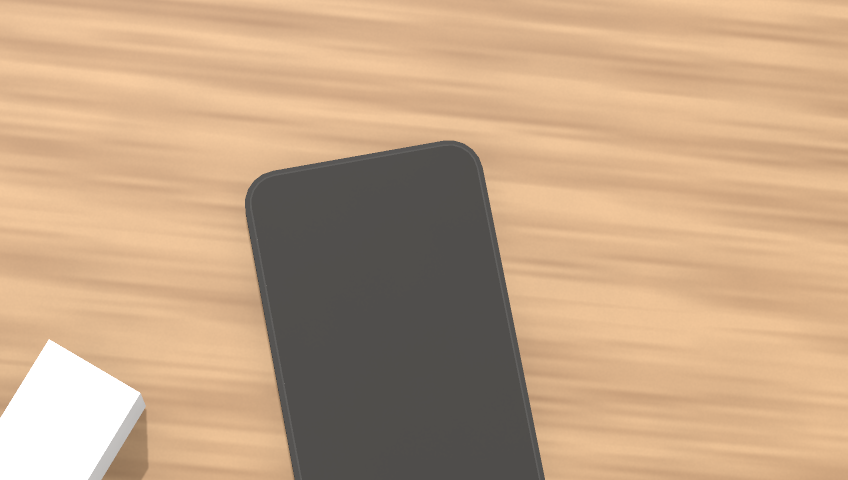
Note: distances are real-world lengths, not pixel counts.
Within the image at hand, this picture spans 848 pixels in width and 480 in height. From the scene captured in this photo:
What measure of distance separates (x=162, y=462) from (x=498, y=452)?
10.0 centimetres

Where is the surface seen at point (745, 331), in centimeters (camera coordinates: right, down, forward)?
(9.8, 2.8, 79.6)

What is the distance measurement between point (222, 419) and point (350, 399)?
0.039 m

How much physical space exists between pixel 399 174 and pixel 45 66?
0.373 ft

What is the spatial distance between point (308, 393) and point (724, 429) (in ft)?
0.416

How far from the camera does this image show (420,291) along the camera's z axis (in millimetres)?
784

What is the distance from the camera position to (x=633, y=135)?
2.640 ft

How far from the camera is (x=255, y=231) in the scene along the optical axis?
0.784m

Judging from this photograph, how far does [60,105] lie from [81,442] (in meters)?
0.113

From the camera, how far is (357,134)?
31.48 inches

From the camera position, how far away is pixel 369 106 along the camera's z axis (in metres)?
0.801

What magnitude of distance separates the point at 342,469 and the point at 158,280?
81 millimetres

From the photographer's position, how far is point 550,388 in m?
0.789

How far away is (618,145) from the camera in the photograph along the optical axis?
0.804 metres

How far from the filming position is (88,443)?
742mm

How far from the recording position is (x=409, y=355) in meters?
0.780

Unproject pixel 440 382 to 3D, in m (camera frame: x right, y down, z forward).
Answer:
(0.005, 0.043, 0.779)

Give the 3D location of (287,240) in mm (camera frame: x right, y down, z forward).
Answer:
(-41, 0, 784)
